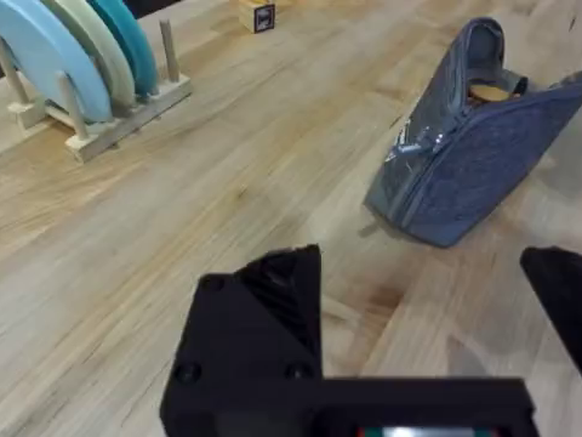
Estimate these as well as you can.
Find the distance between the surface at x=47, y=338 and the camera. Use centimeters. 26.5 cm
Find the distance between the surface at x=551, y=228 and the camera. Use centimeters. 34.7 cm
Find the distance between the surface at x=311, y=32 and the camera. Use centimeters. 53.0 cm
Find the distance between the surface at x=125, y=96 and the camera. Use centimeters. 35.5 cm
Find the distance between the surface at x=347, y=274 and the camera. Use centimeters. 30.5 cm
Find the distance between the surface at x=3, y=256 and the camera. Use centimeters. 29.8 cm
